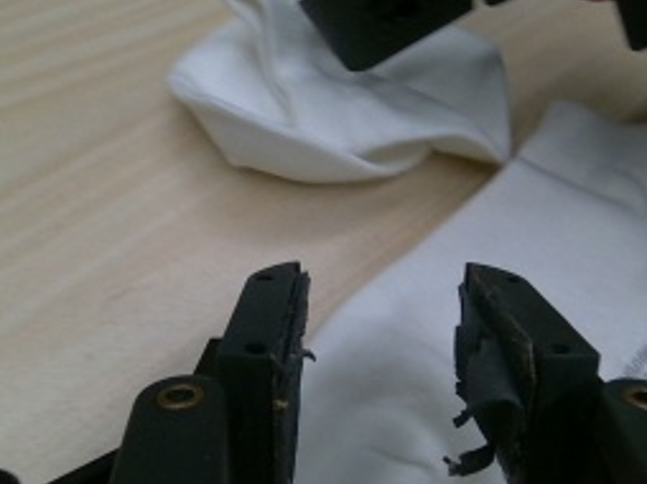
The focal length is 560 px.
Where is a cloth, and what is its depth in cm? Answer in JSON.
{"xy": [304, 121], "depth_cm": 15.2}
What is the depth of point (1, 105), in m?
0.158
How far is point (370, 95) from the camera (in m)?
0.163
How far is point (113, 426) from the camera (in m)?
0.117
